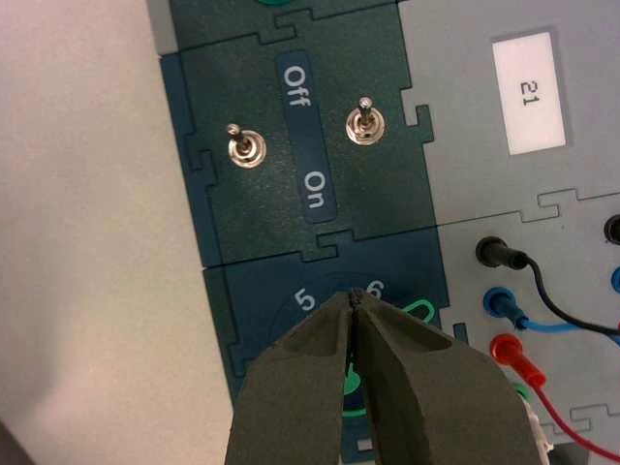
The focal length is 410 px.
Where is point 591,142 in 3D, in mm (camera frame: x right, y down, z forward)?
(122, -39, 172)

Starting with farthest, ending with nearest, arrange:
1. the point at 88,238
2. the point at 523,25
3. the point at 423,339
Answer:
1. the point at 88,238
2. the point at 523,25
3. the point at 423,339

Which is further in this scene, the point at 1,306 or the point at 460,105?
the point at 1,306

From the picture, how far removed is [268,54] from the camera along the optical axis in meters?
0.184

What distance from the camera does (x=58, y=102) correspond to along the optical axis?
0.279 m

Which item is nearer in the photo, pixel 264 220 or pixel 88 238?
pixel 264 220

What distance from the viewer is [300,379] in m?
0.077

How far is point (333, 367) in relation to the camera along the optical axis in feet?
0.269

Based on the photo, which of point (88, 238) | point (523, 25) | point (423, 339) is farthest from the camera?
point (88, 238)

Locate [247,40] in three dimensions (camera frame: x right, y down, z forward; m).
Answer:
(-0.028, -0.086, 0.184)

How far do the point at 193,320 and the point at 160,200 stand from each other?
3.37 inches

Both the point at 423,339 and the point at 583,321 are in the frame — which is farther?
the point at 583,321

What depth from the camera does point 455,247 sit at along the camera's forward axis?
0.182 meters

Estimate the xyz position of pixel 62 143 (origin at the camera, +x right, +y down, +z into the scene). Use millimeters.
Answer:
(-167, -60, 283)

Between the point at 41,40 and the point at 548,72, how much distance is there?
11.93 inches

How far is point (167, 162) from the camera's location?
27.5 centimetres

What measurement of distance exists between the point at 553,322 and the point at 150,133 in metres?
0.257

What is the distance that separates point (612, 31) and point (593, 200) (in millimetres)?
72

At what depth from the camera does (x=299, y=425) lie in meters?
0.070

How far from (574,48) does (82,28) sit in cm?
28.3

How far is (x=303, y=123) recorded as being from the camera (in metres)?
0.185

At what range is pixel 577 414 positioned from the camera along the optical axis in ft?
0.599

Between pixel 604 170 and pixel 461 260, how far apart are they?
72 mm
